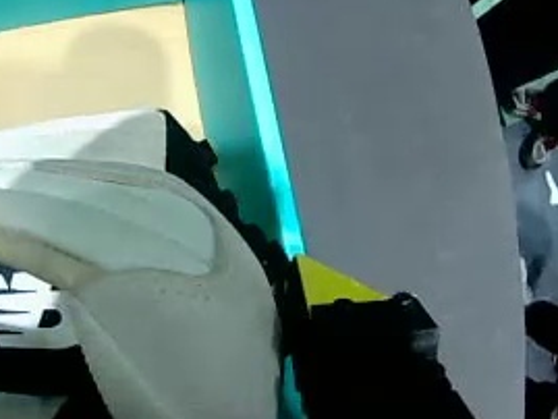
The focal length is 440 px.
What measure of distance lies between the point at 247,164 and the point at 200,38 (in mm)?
101

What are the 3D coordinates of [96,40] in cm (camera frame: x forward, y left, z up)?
(26.8, 12.7, 11.2)

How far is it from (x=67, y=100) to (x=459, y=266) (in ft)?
1.14

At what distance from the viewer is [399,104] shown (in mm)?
350

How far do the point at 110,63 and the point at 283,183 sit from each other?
0.573ft

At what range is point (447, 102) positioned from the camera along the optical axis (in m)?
0.36

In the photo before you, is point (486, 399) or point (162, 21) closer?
point (162, 21)

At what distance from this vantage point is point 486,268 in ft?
1.27

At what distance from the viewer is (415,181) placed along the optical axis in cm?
35.8

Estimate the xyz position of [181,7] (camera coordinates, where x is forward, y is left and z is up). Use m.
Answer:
(0.284, 0.070, 0.142)

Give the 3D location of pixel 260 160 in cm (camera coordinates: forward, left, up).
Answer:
(18.0, 0.8, 2.0)

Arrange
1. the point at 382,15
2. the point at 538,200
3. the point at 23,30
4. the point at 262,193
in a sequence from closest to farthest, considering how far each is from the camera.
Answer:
the point at 262,193
the point at 23,30
the point at 382,15
the point at 538,200

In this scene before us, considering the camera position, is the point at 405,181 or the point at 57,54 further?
the point at 405,181

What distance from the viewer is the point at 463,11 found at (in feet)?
1.21

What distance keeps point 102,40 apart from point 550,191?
164.3 centimetres

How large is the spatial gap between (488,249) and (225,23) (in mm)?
327

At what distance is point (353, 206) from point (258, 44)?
19.7 centimetres

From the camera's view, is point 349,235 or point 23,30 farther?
point 349,235

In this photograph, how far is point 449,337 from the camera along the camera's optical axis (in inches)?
14.88

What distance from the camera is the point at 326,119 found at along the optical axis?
13.07 inches

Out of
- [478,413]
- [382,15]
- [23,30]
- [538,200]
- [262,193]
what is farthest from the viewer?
[538,200]

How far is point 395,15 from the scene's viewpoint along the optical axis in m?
0.35

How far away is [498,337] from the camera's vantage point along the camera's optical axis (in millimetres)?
399
